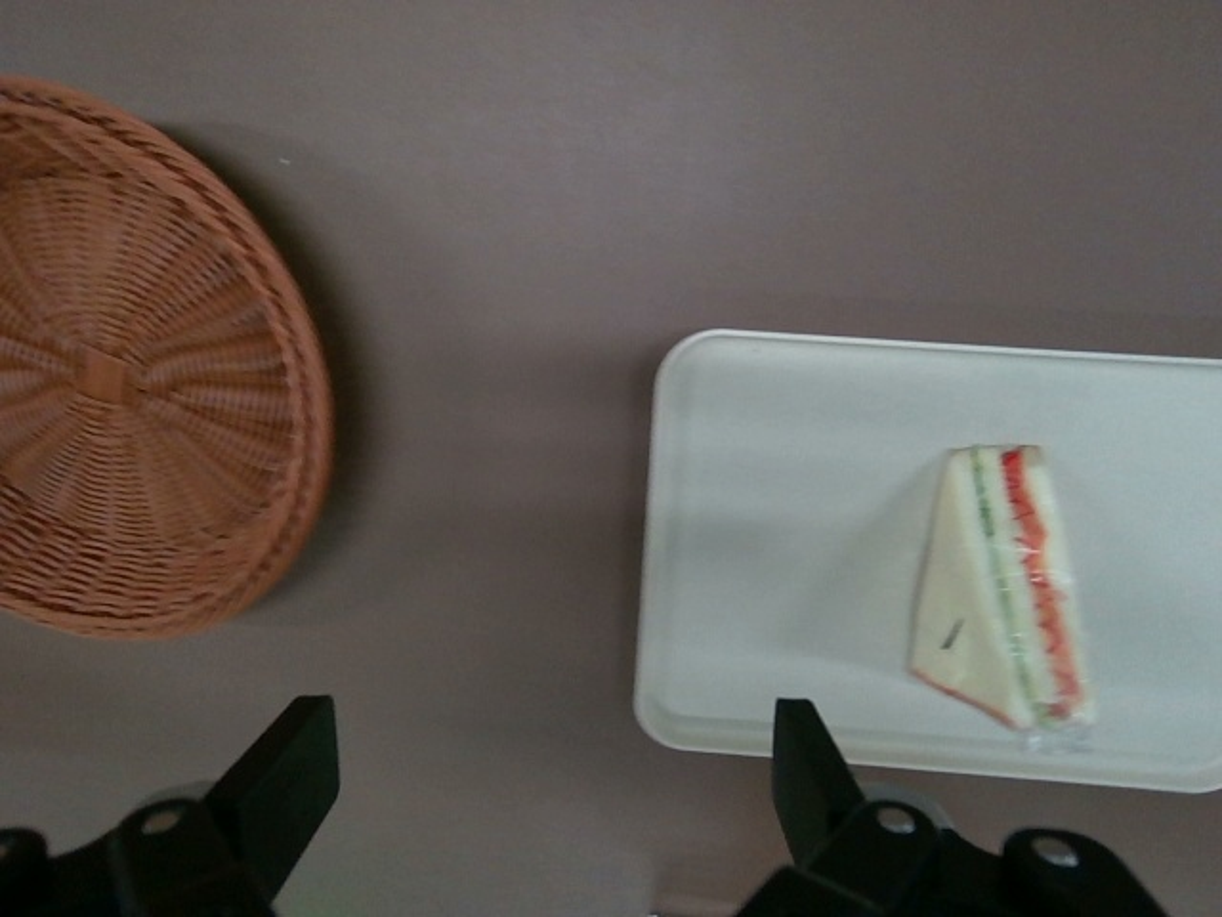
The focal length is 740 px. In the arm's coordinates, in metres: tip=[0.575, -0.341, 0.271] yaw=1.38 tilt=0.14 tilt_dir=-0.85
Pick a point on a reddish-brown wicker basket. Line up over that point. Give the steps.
Reddish-brown wicker basket: pixel (134, 363)
Going straight down, the gripper lands at: (631, 432)
Gap right in the picture ≈ -0.280 m
Gap up in the picture ≈ 0.042 m
Picture right, in the arm's axes = (cos(yaw), sin(yaw)) = (cos(1.38), sin(1.38)) = (0.190, 0.982)
Picture up, in the arm's axes = (-sin(yaw), cos(yaw)) = (-0.982, 0.190)
Move = gap right × picture right + gap up × picture up = -0.280 × (0.190, 0.982) + 0.042 × (-0.982, 0.190) = (-0.094, -0.267) m
New position = tip + move = (0.575, -0.341) + (-0.094, -0.267) = (0.481, -0.608) m
Distance to move = √((-0.094)² + (-0.267)²) = 0.283 m
Lined up to begin with (within 0.02 m)? 0.283 ≥ 0.02, so no
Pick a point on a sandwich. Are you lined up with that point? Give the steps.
Sandwich: pixel (1005, 591)
Going straight down, the gripper lands at: (631, 432)
Gap right in the picture ≈ 0.184 m
Gap up in the picture ≈ -0.059 m
Picture right, in the arm's axes = (cos(yaw), sin(yaw)) = (cos(1.38), sin(1.38)) = (0.190, 0.982)
Picture up, in the arm's axes = (-sin(yaw), cos(yaw)) = (-0.982, 0.190)
Move = gap right × picture right + gap up × picture up = 0.184 × (0.190, 0.982) + (-0.059) × (-0.982, 0.190) = (0.093, 0.169) m
New position = tip + move = (0.575, -0.341) + (0.093, 0.169) = (0.668, -0.172) m
Distance to move = √(0.093² + 0.169²) = 0.193 m
Lined up (within 0.02 m)? 0.193 ≥ 0.02, so no
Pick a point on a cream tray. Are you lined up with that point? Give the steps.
Cream tray: pixel (802, 535)
Going straight down, the gripper lands at: (631, 432)
Gap right in the picture ≈ 0.099 m
Gap up in the picture ≈ -0.061 m
Picture right, in the arm's axes = (cos(yaw), sin(yaw)) = (cos(1.38), sin(1.38)) = (0.190, 0.982)
Picture up, in the arm's axes = (-sin(yaw), cos(yaw)) = (-0.982, 0.190)
Move = gap right × picture right + gap up × picture up = 0.099 × (0.190, 0.982) + (-0.061) × (-0.982, 0.190) = (0.079, 0.086) m
New position = tip + move = (0.575, -0.341) + (0.079, 0.086) = (0.654, -0.255) m
Distance to move = √(0.079² + 0.086²) = 0.117 m
Lined up (within 0.02 m)? 0.117 ≥ 0.02, so no
